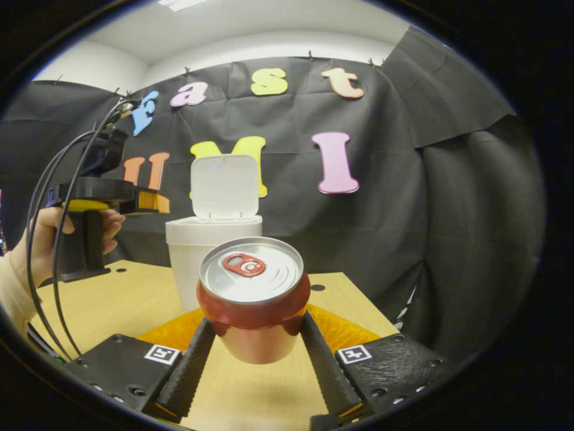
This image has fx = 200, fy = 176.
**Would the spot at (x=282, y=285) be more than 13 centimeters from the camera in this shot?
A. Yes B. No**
B

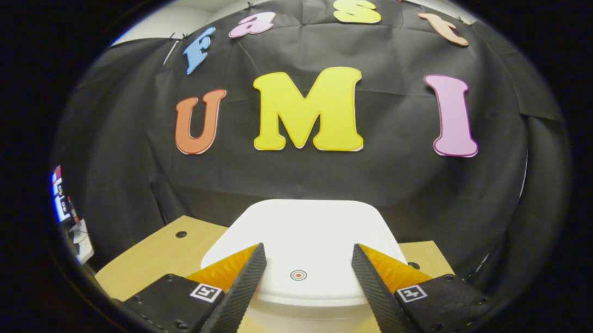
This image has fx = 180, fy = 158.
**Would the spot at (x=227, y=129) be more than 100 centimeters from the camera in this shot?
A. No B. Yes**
A

